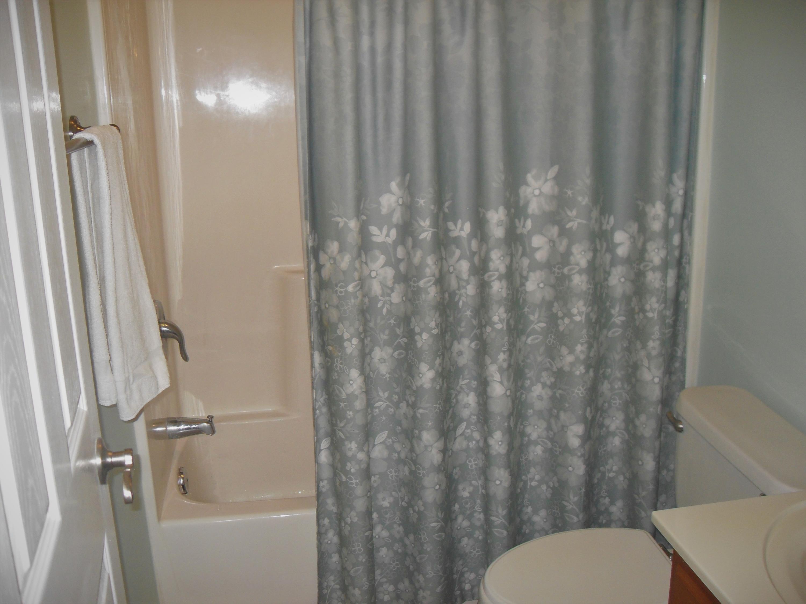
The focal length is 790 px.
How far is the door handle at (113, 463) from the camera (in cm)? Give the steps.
Edges: (99, 438), (131, 503)
Actual size ≈ 10.5 cm
Apparent size = √((131 - 99)² + (503 - 438)²) = 72 px
Depth = focal length · actual size / apparent size = 790 · 10.5 / 72 = 115.2 cm
